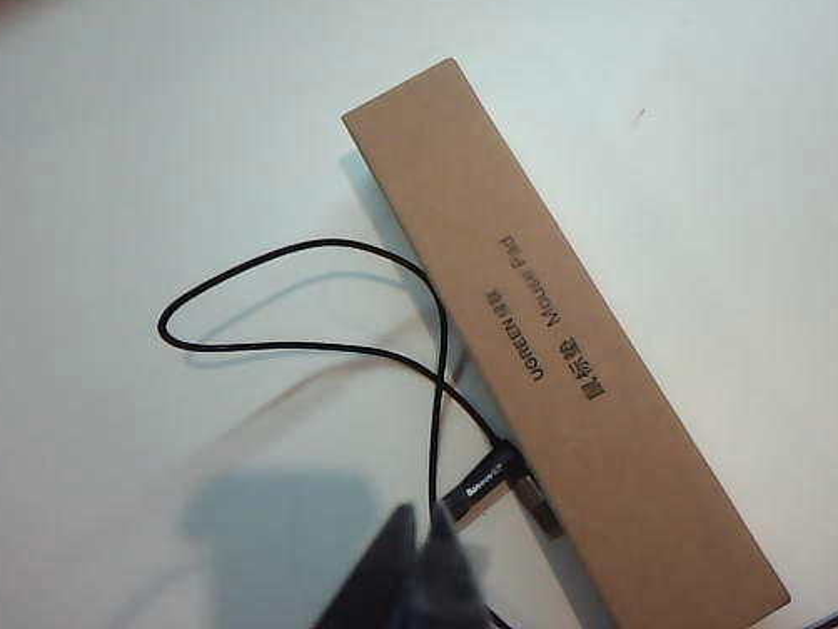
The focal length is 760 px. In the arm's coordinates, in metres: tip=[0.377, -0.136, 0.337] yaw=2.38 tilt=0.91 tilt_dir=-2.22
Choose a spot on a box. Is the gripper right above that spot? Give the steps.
Box: at (558, 362)
Spot straight below the gripper: (565, 548)
Error right in the image ≈ 0.003 m
Error up in the image ≈ 0.076 m
Image right, in the arm's axes = (cos(yaw), sin(yaw)) = (cos(2.38), sin(2.38)) = (-0.724, 0.690)
Image up, in the arm's axes = (-sin(yaw), cos(yaw)) = (-0.690, -0.724)
Move = error right × image right + error up × image up = 0.003 × (-0.724, 0.690) + 0.076 × (-0.690, -0.724) = (-0.055, -0.053) m
Goal = tip + move = (0.377, -0.136) + (-0.055, -0.053) = (0.322, -0.189) m
Length of the move = √((-0.055)² + (-0.053)²) = 0.076 m
Lined up (within 0.02 m)? 0.076 ≥ 0.02, so no
